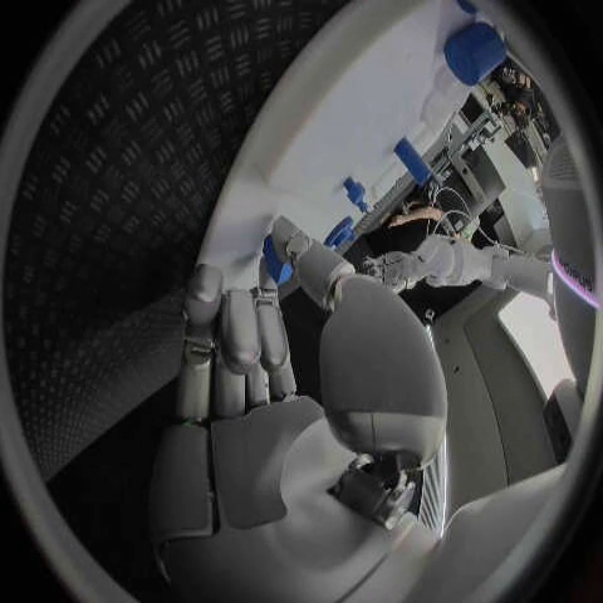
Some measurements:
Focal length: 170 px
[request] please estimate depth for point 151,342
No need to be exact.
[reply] 11 cm.
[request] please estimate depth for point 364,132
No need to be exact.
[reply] 7 cm.
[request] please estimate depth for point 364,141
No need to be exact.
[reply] 8 cm.
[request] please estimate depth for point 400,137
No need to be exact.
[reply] 10 cm.
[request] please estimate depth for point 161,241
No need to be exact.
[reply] 6 cm.
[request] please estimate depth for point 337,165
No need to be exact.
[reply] 8 cm.
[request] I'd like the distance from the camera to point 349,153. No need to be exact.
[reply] 8 cm.
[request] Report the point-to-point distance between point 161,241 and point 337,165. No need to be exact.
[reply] 10 cm.
